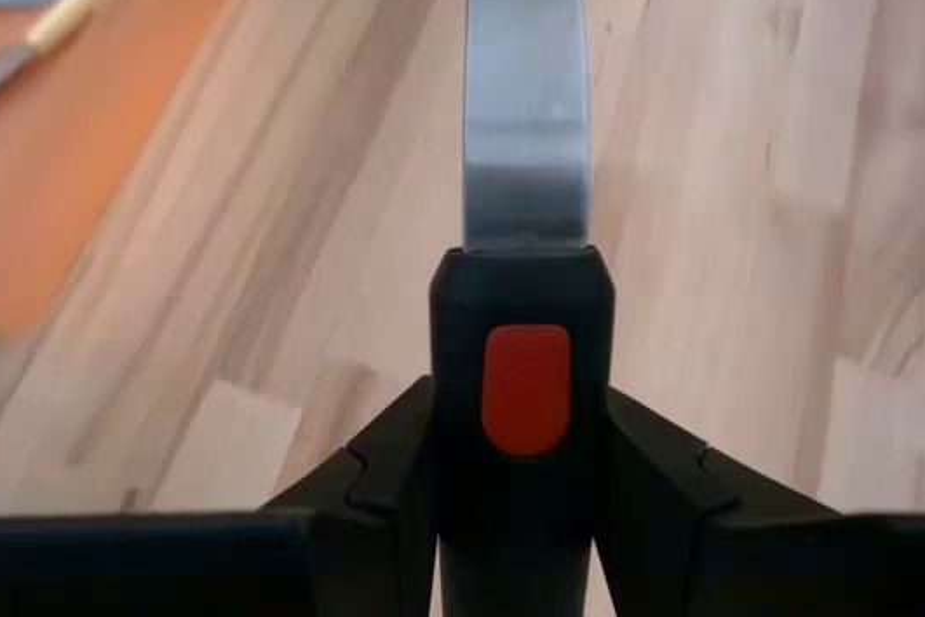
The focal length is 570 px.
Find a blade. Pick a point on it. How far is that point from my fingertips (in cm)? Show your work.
Where the fingertips would meet: at (511, 407), depth: about 11.0 cm
Blade: at (526, 182), depth: about 7.8 cm
Ahead = object depth - fingertip depth = 7.8 - 11.0 = -3.2 cm
Right of the fingertips: about -0.1 cm
Down from the fingertips: about -3.7 cm
Total distance = sqrt(ahead^2 + right^2 + down^2) = sqrt((-3.2)^2 + (-0.1)^2 + (-3.7)^2) = 4.9 cm
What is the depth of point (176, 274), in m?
0.248
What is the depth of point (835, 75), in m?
0.322
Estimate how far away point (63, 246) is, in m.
0.245
